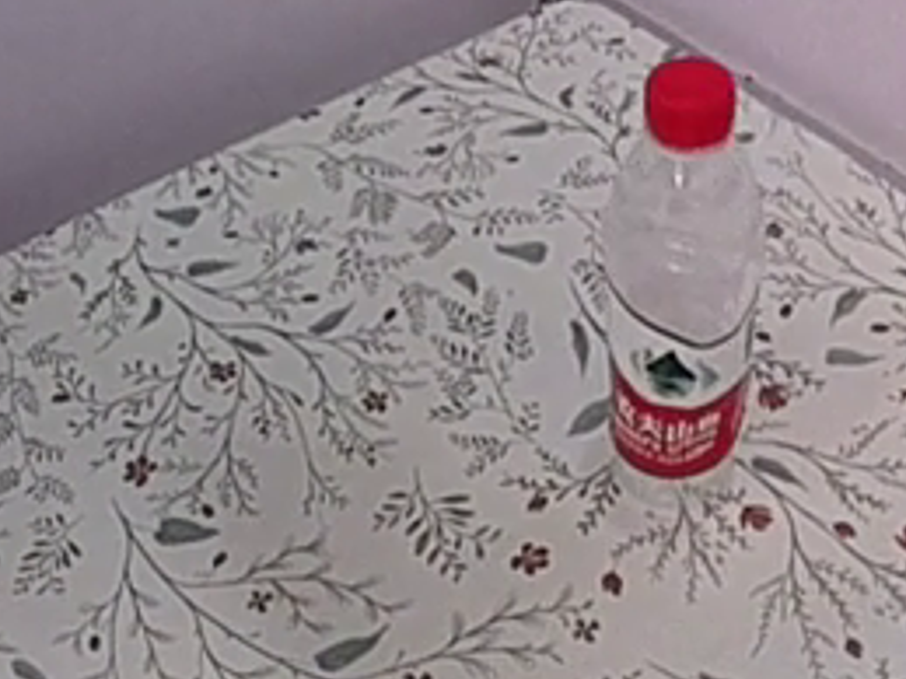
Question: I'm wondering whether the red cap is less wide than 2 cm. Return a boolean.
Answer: false

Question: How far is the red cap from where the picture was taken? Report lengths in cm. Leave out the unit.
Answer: 38.6

